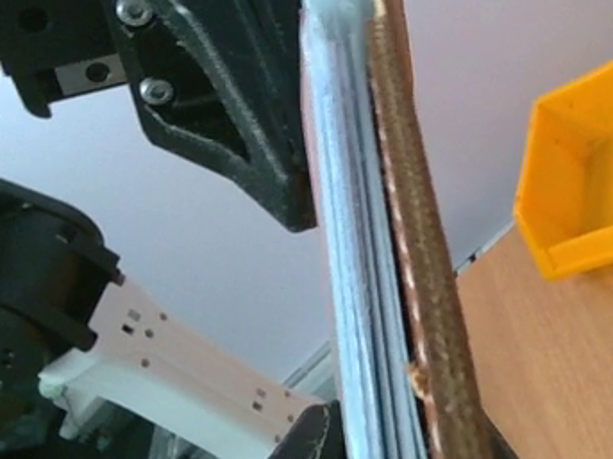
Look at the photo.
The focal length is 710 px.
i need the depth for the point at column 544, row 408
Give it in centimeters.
Close to 55.5cm.
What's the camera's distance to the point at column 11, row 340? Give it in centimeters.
Estimated at 39.7cm.
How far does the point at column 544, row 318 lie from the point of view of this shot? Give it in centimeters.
The point at column 544, row 318 sits about 60.6cm away.
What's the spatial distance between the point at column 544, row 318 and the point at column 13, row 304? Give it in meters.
Approximately 0.423m.
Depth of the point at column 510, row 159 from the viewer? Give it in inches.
About 29.7in.
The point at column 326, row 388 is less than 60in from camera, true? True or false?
true
